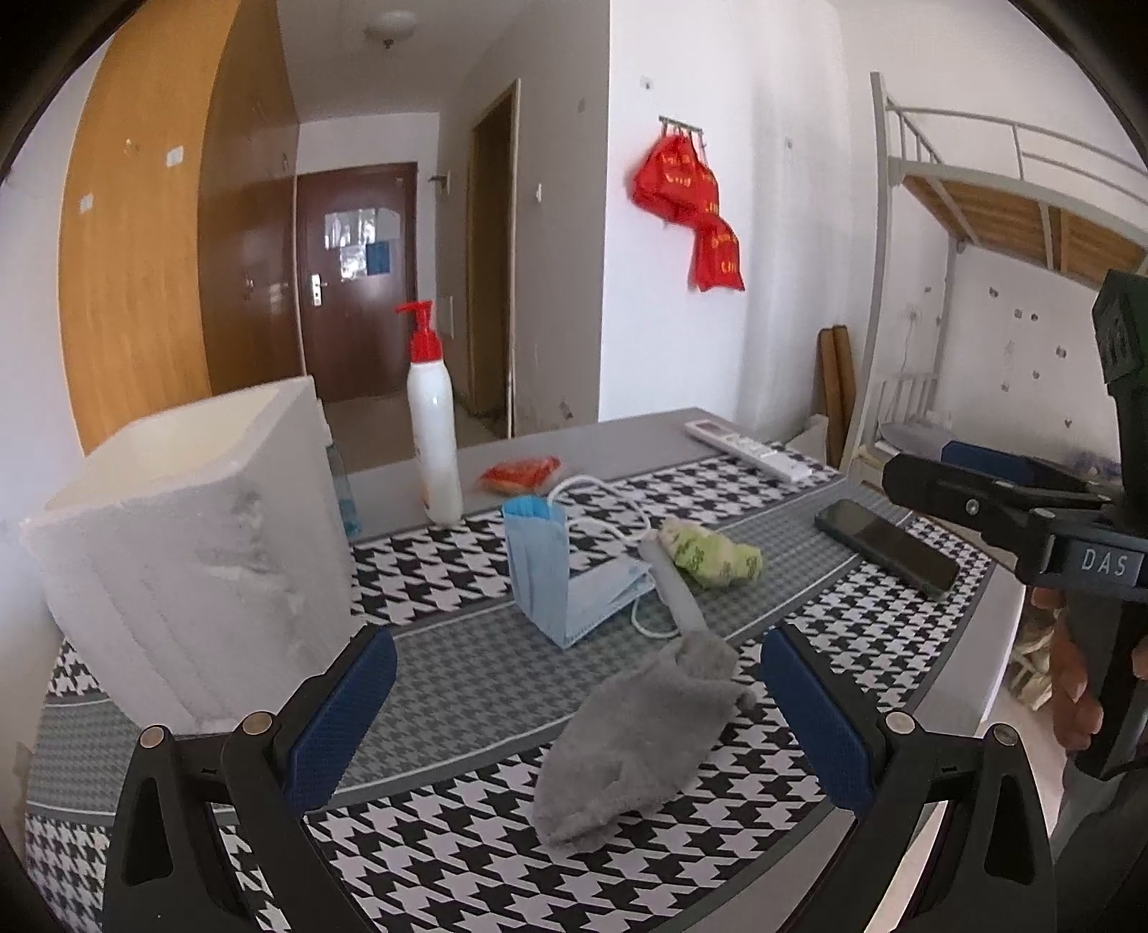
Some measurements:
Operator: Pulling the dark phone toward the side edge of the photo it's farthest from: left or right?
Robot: left
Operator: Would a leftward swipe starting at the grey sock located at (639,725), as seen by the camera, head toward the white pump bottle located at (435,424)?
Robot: yes
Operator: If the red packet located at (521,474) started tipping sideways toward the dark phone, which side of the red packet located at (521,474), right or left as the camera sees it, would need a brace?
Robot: right
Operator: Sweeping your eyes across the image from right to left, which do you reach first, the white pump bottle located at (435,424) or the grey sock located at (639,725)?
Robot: the grey sock
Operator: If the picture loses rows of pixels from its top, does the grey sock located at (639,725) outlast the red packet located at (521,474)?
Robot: yes
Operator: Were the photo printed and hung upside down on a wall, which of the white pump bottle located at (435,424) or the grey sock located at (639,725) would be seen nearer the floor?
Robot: the white pump bottle
